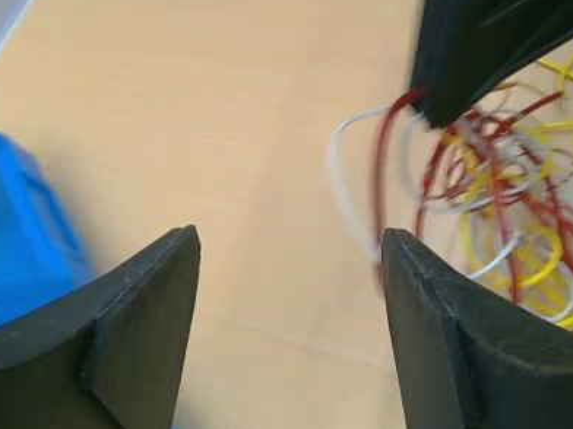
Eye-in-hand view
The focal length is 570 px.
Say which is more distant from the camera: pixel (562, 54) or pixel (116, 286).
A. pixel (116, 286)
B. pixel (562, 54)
B. pixel (562, 54)
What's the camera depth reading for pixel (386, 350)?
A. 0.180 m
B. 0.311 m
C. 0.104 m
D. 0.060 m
B. 0.311 m
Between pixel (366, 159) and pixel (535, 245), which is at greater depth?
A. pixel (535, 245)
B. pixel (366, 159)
B. pixel (366, 159)
